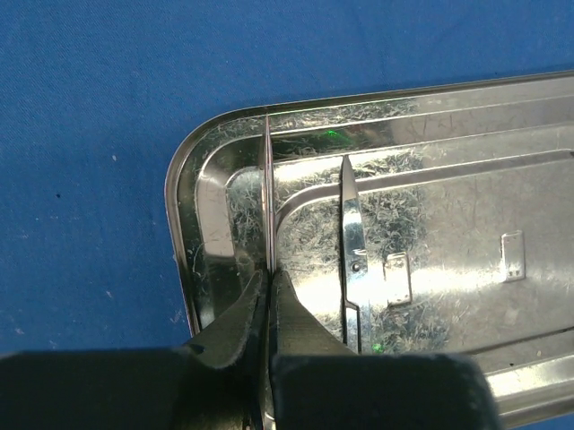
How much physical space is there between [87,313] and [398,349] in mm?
137

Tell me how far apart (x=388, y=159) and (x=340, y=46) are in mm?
51

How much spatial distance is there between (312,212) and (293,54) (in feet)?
0.213

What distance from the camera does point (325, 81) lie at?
0.471 feet

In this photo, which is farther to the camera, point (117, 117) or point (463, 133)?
point (463, 133)

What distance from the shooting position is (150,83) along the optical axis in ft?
0.440

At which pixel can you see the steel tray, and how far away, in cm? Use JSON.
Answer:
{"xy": [192, 270], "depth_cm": 14.1}

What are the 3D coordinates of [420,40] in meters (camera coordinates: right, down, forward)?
(0.054, -0.076, 0.148)

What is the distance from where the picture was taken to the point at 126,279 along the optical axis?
0.142 meters

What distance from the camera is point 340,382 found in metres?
0.032

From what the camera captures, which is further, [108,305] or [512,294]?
[512,294]

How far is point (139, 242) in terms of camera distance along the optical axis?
14.1 centimetres

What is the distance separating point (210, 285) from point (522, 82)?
0.533 ft

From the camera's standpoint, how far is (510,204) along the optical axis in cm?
16.4

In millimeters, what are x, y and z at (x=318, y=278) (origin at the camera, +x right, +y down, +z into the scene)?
(11, 26, 152)

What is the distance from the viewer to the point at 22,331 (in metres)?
0.138

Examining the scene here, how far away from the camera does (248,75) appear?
13.9 centimetres
